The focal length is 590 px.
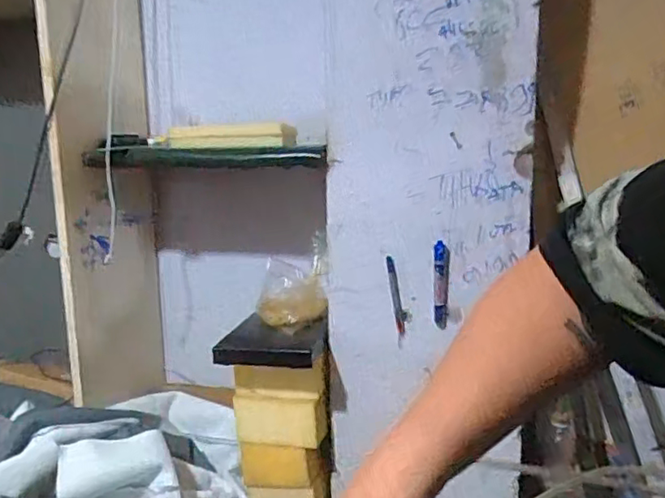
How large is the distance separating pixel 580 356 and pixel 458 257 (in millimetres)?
557

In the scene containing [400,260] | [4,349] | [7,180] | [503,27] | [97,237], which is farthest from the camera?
[4,349]

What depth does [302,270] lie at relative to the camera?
3.834ft

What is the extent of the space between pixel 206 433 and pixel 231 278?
32.5cm

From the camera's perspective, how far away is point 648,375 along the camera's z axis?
404 millimetres

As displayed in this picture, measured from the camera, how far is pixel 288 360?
0.945 meters

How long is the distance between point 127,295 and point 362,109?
716 millimetres

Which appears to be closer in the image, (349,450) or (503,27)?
(503,27)

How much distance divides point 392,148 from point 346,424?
0.476 metres

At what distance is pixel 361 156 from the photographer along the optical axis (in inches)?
36.74

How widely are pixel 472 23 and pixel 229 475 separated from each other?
0.860 metres

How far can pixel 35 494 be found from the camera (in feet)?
2.885

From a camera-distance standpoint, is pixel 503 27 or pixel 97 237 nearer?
pixel 503 27

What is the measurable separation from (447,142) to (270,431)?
0.560 m

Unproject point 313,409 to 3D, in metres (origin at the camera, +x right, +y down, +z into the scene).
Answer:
(-0.033, 0.268, 0.986)

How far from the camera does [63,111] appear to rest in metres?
1.527

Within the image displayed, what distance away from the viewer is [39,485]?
34.93 inches

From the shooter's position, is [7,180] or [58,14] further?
[7,180]

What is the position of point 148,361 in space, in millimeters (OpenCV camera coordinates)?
(-459, 281, 1456)

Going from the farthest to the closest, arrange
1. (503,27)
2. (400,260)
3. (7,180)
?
(7,180) → (400,260) → (503,27)

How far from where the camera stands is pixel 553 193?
987 millimetres

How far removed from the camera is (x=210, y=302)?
1288mm

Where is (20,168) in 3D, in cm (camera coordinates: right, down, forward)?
(-74.9, -19.4, 138.3)
